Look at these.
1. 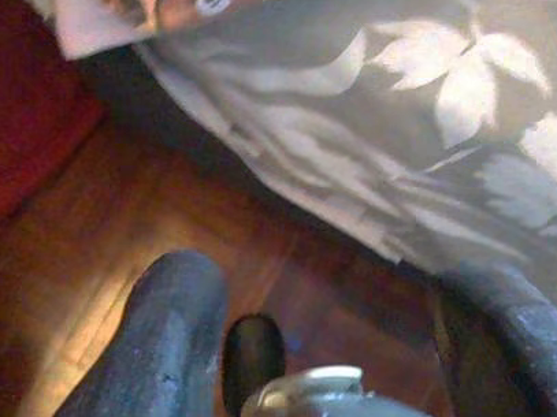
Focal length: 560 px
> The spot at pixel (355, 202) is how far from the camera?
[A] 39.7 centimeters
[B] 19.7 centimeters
[A] 39.7 centimeters
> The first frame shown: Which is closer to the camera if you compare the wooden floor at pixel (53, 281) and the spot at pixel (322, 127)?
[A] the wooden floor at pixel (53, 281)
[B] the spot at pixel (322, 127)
[B] the spot at pixel (322, 127)
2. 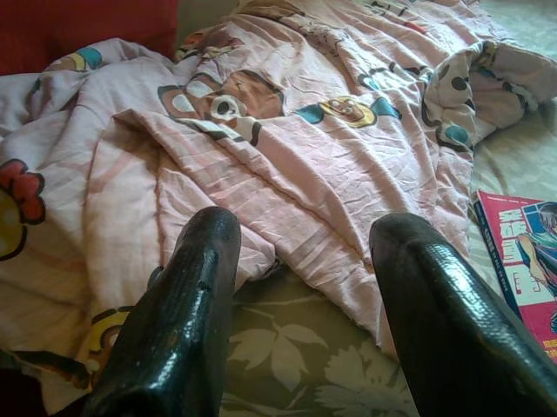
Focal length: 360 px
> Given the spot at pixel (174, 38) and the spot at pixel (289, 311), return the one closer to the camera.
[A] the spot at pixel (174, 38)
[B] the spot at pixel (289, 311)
[B] the spot at pixel (289, 311)
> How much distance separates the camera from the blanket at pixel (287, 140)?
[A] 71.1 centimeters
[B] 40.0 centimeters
[B] 40.0 centimeters
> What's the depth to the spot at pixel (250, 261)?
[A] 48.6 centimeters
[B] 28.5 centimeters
[B] 28.5 centimeters
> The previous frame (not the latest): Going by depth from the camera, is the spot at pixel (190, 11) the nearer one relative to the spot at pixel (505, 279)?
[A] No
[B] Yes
[A] No
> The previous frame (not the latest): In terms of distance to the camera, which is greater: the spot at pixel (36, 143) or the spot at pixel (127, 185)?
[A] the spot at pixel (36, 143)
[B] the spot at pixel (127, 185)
[B] the spot at pixel (127, 185)
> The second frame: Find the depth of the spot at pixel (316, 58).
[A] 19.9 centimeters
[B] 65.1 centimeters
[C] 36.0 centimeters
[B] 65.1 centimeters
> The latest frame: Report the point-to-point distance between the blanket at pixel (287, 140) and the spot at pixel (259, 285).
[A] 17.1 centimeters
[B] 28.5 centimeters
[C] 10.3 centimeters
[A] 17.1 centimeters
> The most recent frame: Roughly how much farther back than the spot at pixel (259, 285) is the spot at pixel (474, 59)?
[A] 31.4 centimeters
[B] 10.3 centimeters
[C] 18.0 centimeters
[C] 18.0 centimeters
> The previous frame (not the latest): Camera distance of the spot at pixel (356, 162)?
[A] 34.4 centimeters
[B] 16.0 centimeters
[A] 34.4 centimeters
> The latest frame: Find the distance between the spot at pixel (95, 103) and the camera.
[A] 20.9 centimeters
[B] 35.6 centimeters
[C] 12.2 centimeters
[B] 35.6 centimeters
